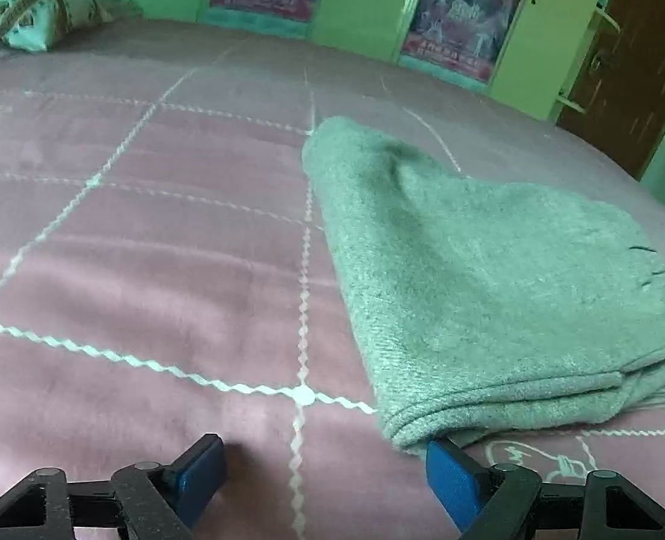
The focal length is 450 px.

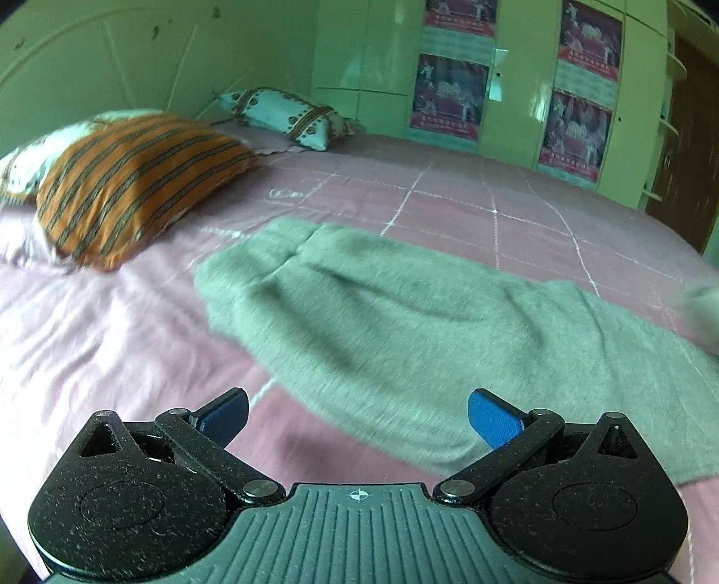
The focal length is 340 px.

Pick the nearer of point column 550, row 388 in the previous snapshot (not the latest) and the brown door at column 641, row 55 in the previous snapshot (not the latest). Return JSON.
{"answer": "point column 550, row 388 in the previous snapshot (not the latest)"}
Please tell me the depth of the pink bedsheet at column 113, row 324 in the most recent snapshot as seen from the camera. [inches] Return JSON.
{"answer_in": 8.5}
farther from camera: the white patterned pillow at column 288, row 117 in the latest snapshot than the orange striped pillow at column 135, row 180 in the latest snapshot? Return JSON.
{"answer": true}
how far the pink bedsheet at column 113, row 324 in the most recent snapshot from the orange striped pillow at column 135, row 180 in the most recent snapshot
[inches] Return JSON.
{"answer_in": 8.2}
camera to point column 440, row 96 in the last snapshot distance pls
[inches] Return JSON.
{"answer_in": 59.6}
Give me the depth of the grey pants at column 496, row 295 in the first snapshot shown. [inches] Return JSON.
{"answer_in": 9.4}
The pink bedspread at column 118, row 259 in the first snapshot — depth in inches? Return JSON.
{"answer_in": 8.6}
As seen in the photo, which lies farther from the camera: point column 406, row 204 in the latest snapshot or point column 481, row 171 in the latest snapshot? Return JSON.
{"answer": "point column 481, row 171 in the latest snapshot"}
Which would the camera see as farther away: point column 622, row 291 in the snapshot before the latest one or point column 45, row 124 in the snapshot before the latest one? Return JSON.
{"answer": "point column 45, row 124 in the snapshot before the latest one"}
